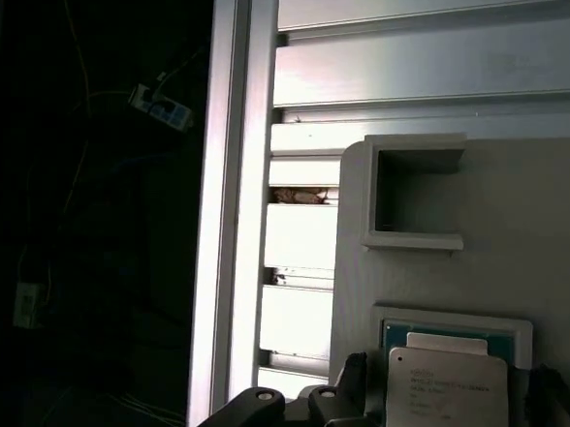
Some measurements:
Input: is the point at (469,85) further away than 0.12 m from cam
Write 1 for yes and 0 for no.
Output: 1
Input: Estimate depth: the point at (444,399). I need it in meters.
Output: 0.132 m
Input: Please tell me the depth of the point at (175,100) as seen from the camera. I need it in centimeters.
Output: 120.3 cm
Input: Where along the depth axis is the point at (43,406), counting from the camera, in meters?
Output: 1.264 m
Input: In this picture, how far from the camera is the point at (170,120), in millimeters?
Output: 1202 mm
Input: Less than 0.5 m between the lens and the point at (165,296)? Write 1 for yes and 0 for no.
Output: 0
